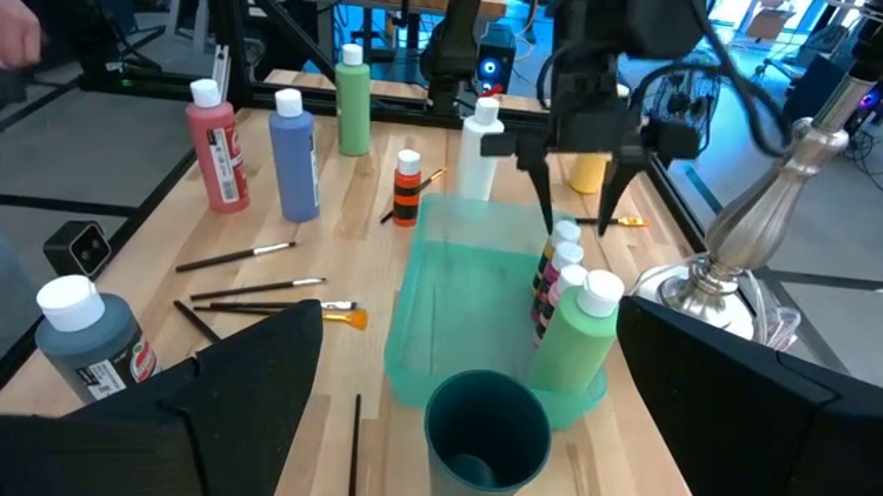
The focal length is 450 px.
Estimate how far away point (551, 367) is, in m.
0.360
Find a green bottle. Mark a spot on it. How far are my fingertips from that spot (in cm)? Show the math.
Where the fingertips would meet: at (481, 320), depth ≈ 10.9 cm
Green bottle: at (351, 70), depth ≈ 62.6 cm
Forward = object depth - fingertip depth = 62.6 - 10.9 = 51.7 cm
Right of the fingertips ≈ -13.4 cm
Down from the fingertips ≈ -26.4 cm
Distance = sqrt(forward^2 + right^2 + down^2) = sqrt(51.7^2 + (-13.4)^2 + (-26.4)^2) = 59.6 cm
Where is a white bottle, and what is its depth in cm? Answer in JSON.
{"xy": [476, 167], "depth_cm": 56.5}
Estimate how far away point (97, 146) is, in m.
2.188
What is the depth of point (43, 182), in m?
1.934
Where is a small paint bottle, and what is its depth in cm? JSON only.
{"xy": [406, 192], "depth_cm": 55.8}
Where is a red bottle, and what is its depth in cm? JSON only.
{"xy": [210, 110], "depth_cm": 49.3}
